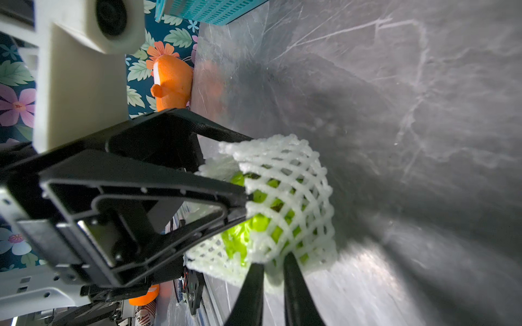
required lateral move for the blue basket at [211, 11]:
Left.
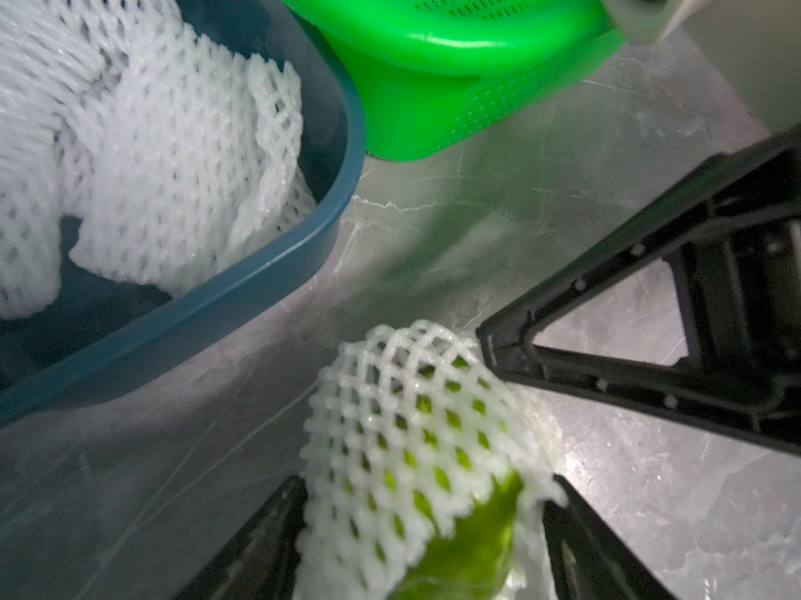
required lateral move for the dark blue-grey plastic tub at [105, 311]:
Left.
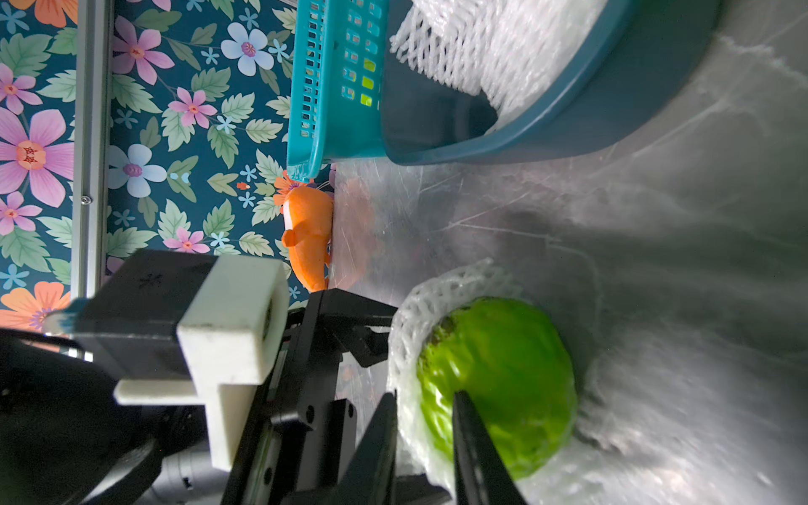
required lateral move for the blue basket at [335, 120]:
Left.
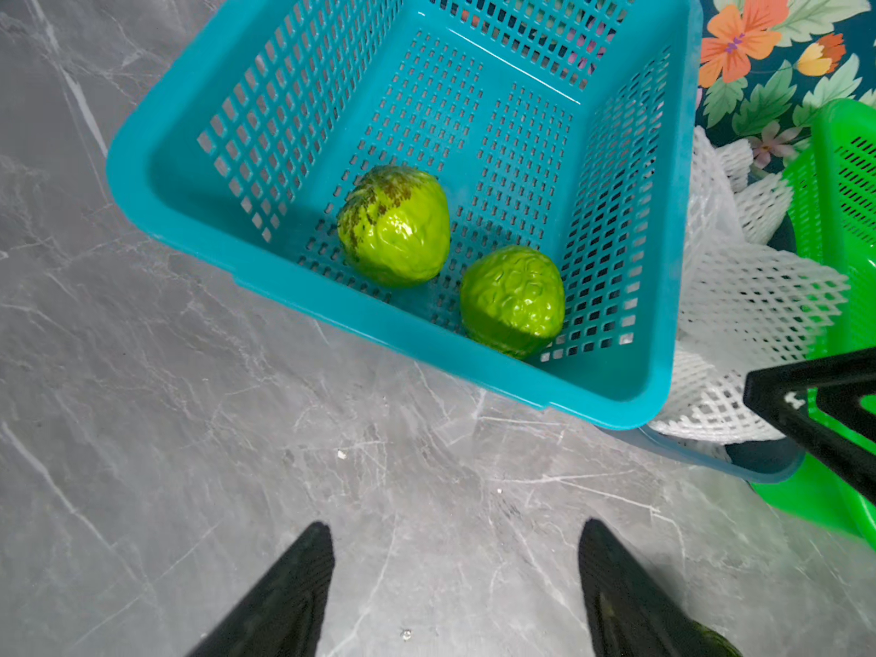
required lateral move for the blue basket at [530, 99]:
Right.
